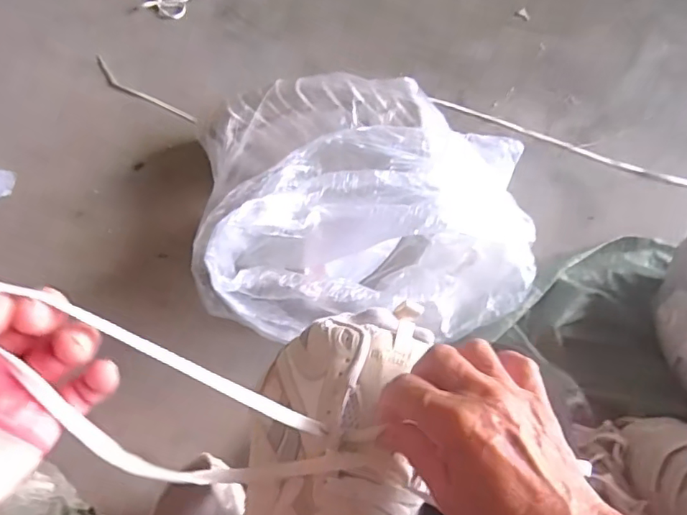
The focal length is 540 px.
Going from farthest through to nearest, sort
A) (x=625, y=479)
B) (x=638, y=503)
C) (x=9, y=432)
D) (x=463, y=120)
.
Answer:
(x=463, y=120)
(x=625, y=479)
(x=638, y=503)
(x=9, y=432)

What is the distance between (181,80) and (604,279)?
0.842 m

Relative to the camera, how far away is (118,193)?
905 millimetres

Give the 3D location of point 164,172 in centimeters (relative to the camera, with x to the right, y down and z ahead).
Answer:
(-30.8, -14.7, 92.4)

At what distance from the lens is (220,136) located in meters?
0.818

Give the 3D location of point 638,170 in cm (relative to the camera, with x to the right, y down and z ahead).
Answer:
(49.8, -14.6, 90.5)

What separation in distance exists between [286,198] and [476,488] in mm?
473

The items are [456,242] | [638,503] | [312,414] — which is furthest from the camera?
[456,242]

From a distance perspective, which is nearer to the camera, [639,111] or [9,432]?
[9,432]

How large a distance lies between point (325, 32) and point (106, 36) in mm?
440

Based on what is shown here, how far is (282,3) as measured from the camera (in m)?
1.152

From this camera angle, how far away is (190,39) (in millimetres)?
1094

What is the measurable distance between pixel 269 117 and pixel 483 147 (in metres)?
0.354

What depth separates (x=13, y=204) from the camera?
2.925 feet

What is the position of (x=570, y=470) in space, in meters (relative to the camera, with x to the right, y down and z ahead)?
(0.112, 0.105, 0.264)

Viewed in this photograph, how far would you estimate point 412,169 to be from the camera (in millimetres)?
720

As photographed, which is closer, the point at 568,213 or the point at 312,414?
the point at 312,414

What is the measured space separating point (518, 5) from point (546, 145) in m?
0.369

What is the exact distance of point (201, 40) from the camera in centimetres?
109.7

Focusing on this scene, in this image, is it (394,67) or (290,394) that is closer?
(290,394)

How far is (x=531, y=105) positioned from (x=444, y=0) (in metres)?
0.332

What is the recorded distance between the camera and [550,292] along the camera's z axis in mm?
783

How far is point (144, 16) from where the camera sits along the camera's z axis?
43.37 inches
